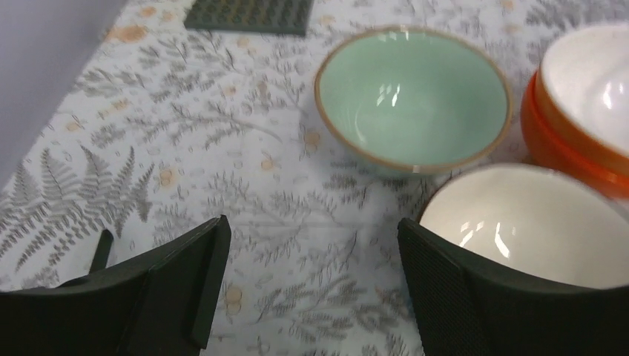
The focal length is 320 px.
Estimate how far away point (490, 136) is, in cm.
18.3
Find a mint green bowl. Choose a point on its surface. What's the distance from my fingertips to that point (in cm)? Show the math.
Where the fingertips would meet: pixel (311, 221), depth ≈ 14.9 cm
Mint green bowl: pixel (413, 96), depth ≈ 23.9 cm
Ahead = object depth - fingertip depth = 23.9 - 14.9 = 9.0 cm
Right of the fingertips ≈ 7.6 cm
Down from the fingertips ≈ -8.3 cm
Distance = √(ahead² + right² + down²) = √(9.0² + 7.6² + (-8.3)²) = 14.4 cm
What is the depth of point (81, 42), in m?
0.362
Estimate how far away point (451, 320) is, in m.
0.090
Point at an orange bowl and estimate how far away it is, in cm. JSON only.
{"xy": [555, 155], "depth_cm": 18.7}
